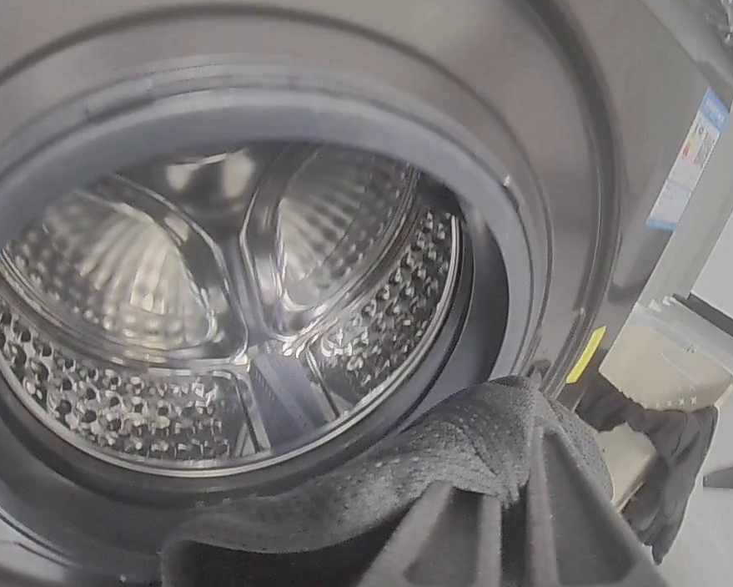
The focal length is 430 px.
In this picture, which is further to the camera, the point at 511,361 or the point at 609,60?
the point at 511,361

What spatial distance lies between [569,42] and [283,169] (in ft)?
1.142

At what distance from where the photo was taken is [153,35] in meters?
0.115

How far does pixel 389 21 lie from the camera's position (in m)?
0.136

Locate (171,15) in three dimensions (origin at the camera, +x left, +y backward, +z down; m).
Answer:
(0.064, -0.113, -0.078)

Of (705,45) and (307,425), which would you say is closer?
(705,45)

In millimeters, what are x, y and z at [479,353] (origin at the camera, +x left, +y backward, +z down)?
(-77, -302, 44)

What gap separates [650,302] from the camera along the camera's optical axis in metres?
1.917

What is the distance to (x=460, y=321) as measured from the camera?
31.7cm

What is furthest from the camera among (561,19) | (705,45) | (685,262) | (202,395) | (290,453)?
(685,262)

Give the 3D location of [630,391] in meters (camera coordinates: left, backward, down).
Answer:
(-0.573, -0.865, 0.248)

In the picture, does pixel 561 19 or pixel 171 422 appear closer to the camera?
pixel 561 19

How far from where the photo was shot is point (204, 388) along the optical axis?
0.561m

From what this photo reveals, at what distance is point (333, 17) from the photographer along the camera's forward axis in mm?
130

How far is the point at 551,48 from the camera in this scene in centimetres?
16.0

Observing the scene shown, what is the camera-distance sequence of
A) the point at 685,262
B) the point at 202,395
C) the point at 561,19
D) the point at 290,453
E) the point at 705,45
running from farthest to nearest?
the point at 685,262, the point at 202,395, the point at 290,453, the point at 705,45, the point at 561,19

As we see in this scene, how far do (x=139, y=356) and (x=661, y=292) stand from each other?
2270 mm

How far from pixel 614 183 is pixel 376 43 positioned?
176mm

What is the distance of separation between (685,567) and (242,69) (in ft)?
3.447

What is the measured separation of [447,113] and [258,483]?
322 mm

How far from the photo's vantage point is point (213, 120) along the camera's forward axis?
131 millimetres

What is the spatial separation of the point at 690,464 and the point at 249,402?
579mm

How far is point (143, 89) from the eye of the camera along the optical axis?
4.72 inches
